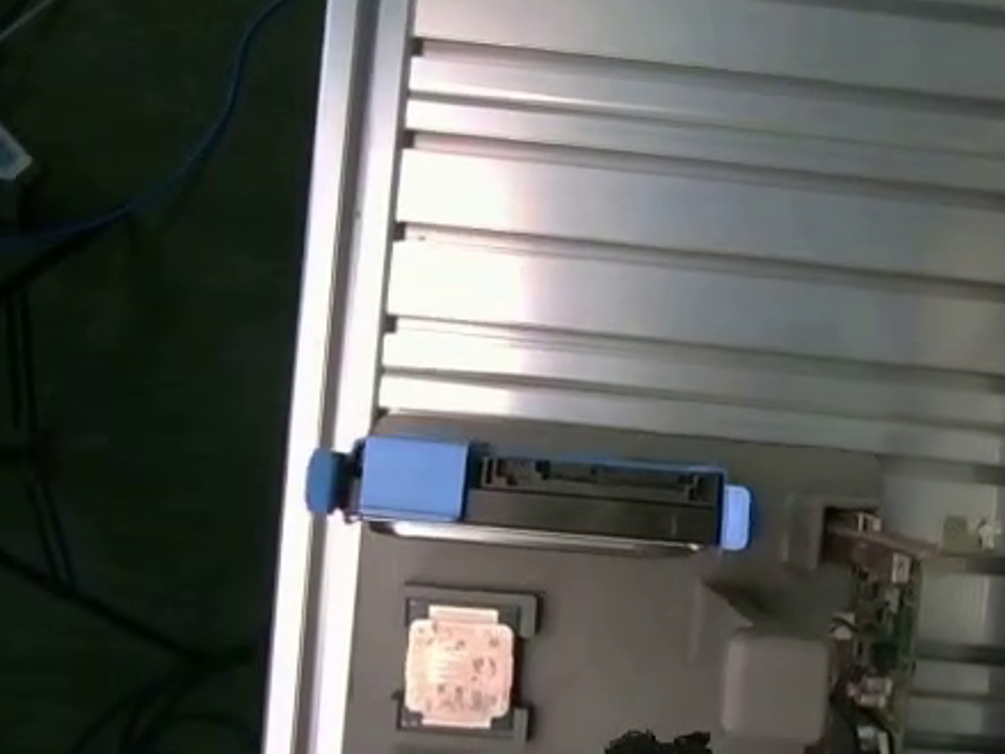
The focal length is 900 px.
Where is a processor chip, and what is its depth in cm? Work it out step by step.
Pixel: (460, 645)
Edge pixels: (459, 608), (459, 727)
Apparent size = 727 − 608 = 119 px
Real size ≈ 4.9 cm
Depth = focal length × real size / apparent size = 900 × 4.9 / 119 = 37.1 cm
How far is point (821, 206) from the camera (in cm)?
39.0
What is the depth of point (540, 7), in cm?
38.5
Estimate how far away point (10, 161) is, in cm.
115.6
